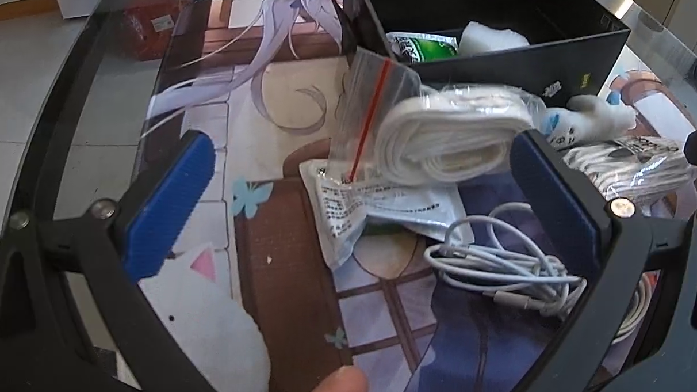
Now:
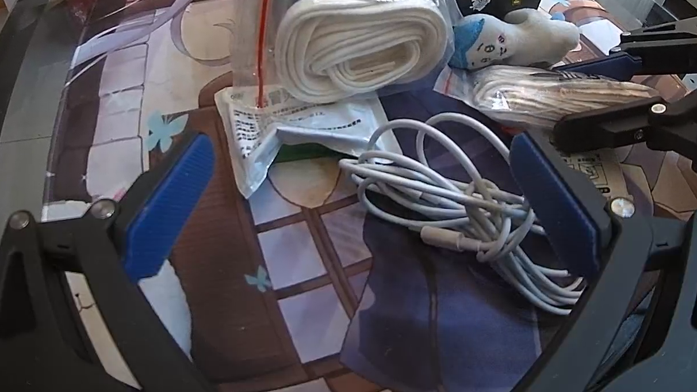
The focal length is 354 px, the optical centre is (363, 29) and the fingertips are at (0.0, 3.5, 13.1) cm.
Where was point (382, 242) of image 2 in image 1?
[447, 310]
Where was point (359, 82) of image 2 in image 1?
[447, 173]
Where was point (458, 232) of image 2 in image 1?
[526, 296]
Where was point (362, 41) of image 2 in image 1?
[457, 141]
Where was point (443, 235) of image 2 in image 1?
[514, 298]
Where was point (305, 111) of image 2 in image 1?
[389, 191]
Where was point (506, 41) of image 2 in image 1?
[575, 132]
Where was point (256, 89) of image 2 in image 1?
[346, 168]
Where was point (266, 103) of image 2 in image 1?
[351, 180]
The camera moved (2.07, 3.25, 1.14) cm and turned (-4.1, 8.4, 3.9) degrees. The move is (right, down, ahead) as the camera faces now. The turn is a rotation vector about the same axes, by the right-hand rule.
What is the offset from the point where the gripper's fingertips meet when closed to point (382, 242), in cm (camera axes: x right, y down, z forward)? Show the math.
Match in image 1: (447, 310)
Lens distortion: too large to triangulate
Depth by eye ~ 12.5 cm
Right of the camera ~ 0.8 cm
Down from the camera ~ 8.6 cm
Offset = (right, down, depth) - fingertips = (0.8, 8.6, 12.5) - (0.0, 3.5, 13.1) = (0.8, 5.1, -0.6) cm
Would closing now pinch that exact spot? no
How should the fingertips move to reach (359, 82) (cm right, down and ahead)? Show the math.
Match in image 1: (447, 173)
Lens distortion: too large to triangulate
Depth by eye ~ 16.1 cm
Right of the camera = (x - centre x) * depth / focal length = (359 - 363) * 16.1 / 354 = -0.2 cm
Down from the camera = (y - centre y) * depth / focal length = (82 - 29) * 16.1 / 354 = 2.4 cm
Offset = (right, down, depth) - fingertips = (-0.2, 2.4, 16.1) - (0.0, 3.5, 13.1) = (-0.2, -1.1, 3.0) cm
Would closing now pinch that exact spot? no
